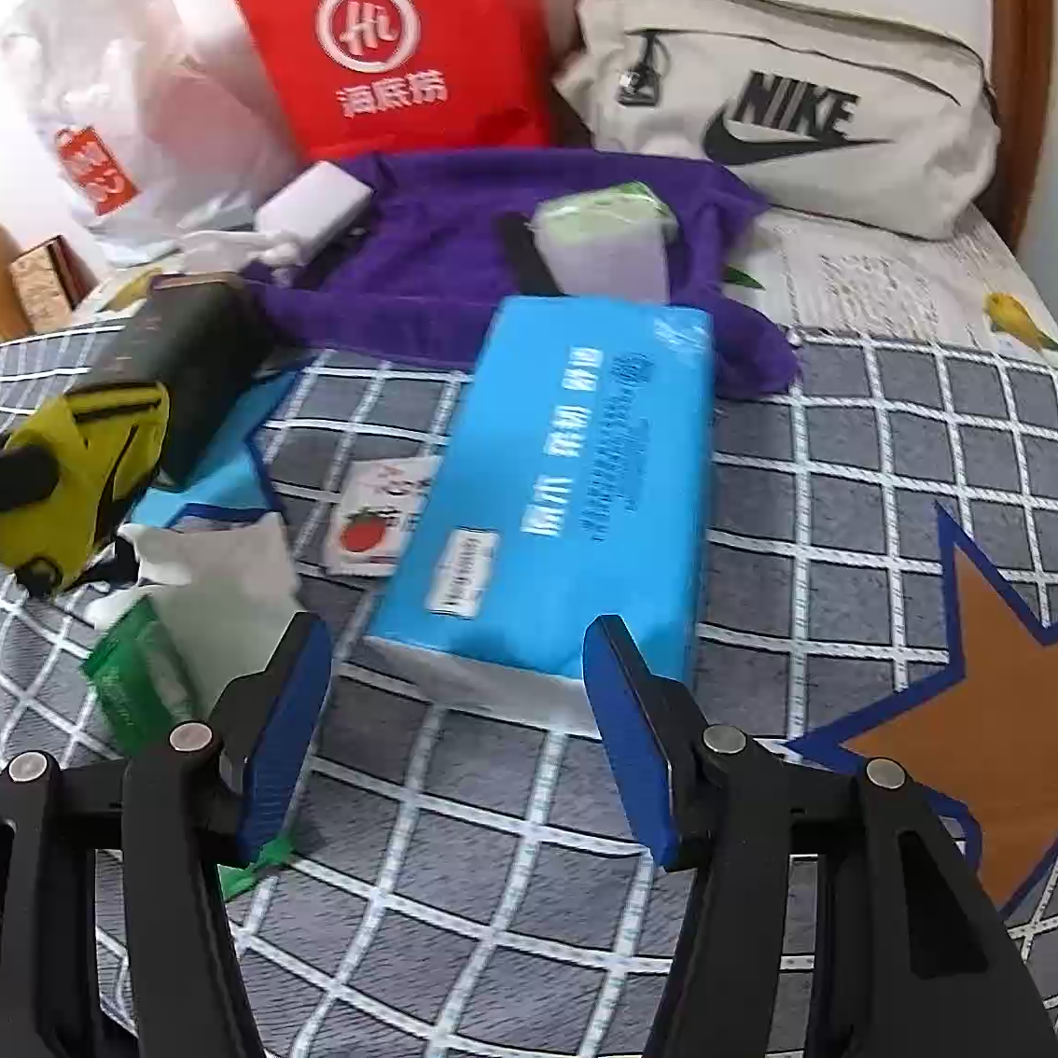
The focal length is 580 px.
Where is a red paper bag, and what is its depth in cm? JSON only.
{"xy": [396, 11], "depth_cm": 32.9}
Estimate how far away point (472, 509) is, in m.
0.172
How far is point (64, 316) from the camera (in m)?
0.782
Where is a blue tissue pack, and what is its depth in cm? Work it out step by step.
Position in the image: (566, 499)
Edge pixels: (430, 496), (704, 528)
Span in pixels = √((704 − 430)² + (528 − 496)²) = 276 px
True span ≈ 8.4 cm
Depth = focal length × true span ÷ span in pixels = 580 × 8.4 ÷ 276 = 17.7 cm
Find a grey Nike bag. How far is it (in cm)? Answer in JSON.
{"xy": [856, 117], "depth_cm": 26.0}
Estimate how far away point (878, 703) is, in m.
0.149
